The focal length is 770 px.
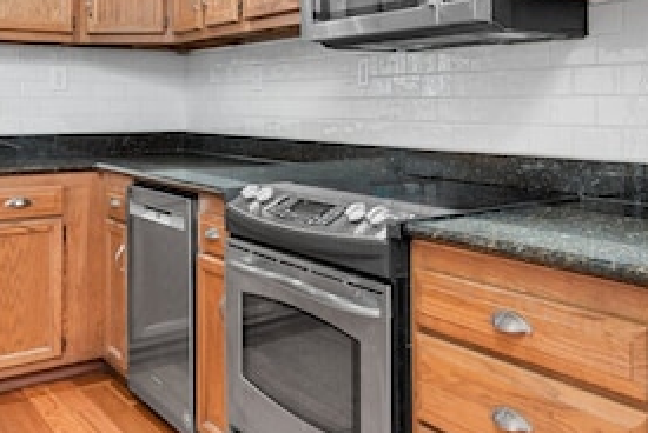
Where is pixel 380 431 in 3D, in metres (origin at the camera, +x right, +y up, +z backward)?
(0.13, -0.47, -1.79)

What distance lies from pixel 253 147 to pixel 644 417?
2608 mm

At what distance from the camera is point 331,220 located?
1874mm

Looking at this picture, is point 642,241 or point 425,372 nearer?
point 642,241

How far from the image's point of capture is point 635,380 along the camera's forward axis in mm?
1256

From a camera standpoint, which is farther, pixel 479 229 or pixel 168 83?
pixel 168 83

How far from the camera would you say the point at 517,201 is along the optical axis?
1.99m

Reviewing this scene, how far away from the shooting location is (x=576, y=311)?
134 centimetres

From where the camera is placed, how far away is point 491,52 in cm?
231

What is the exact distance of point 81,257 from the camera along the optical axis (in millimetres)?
3484

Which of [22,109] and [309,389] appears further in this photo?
[22,109]

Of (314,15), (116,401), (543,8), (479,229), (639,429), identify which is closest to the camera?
(639,429)

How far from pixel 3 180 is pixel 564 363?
8.44 ft

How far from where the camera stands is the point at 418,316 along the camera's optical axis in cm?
171

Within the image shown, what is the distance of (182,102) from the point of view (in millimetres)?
4248

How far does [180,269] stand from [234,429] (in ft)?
2.01

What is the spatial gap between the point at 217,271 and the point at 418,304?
96 centimetres

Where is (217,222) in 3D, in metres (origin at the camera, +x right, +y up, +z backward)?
(-0.32, -0.01, -2.50)

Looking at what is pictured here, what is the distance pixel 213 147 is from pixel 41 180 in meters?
0.89

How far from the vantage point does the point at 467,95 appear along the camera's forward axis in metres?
2.41

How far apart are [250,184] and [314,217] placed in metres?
0.54

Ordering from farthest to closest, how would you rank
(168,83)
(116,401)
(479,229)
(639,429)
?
(168,83) → (116,401) → (479,229) → (639,429)

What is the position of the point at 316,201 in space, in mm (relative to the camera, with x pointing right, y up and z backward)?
(-11, 44, -2003)
